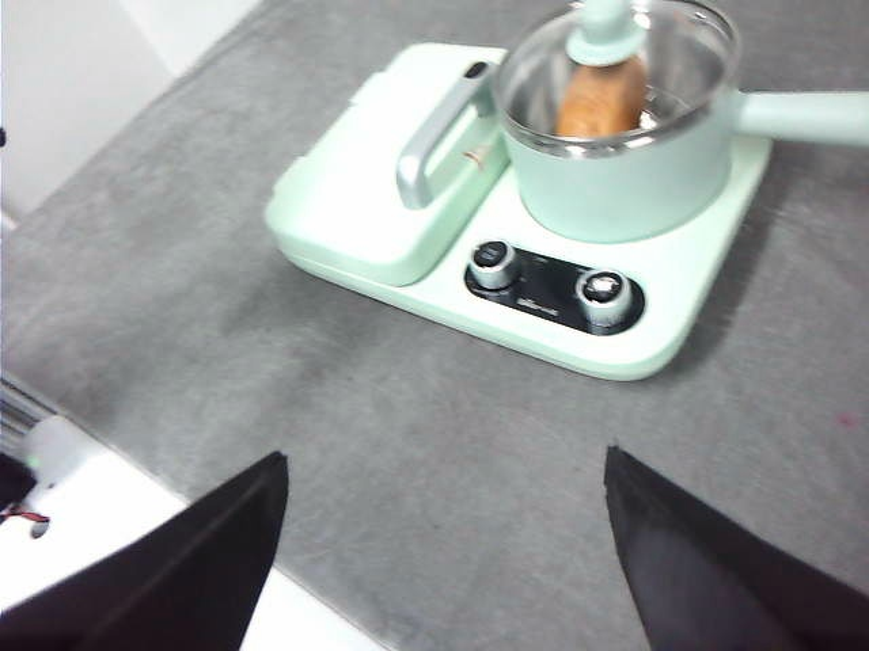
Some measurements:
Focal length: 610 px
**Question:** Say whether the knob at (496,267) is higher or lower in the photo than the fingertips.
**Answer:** higher

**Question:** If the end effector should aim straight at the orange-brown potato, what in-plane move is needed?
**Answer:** right 104 millimetres, then up 64 millimetres

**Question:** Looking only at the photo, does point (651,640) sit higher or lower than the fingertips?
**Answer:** lower

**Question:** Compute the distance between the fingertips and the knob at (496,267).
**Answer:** 316 millimetres

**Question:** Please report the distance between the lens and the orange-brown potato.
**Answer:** 400 millimetres

